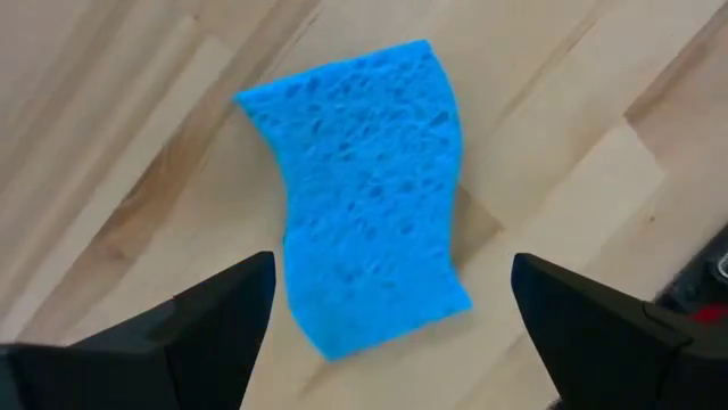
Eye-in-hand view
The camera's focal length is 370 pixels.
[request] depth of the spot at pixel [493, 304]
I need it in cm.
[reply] 17.7 cm
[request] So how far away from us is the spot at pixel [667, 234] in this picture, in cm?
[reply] 18.9 cm
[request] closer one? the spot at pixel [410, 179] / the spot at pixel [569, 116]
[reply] the spot at pixel [410, 179]
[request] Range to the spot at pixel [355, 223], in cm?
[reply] 13.3 cm
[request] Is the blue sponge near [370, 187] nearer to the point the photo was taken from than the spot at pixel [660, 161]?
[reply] yes
